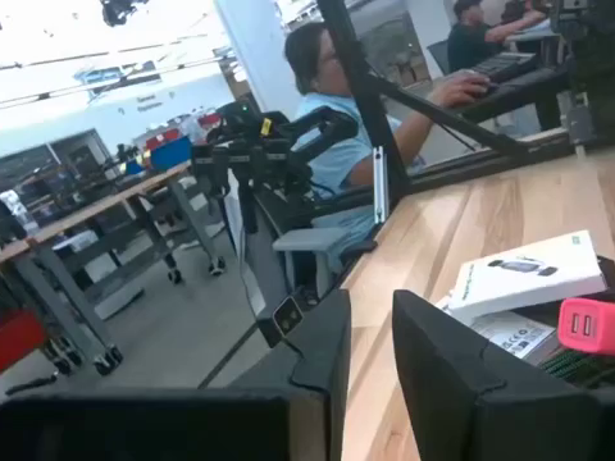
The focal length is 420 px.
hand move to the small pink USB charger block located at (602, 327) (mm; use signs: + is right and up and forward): 158, -90, 125
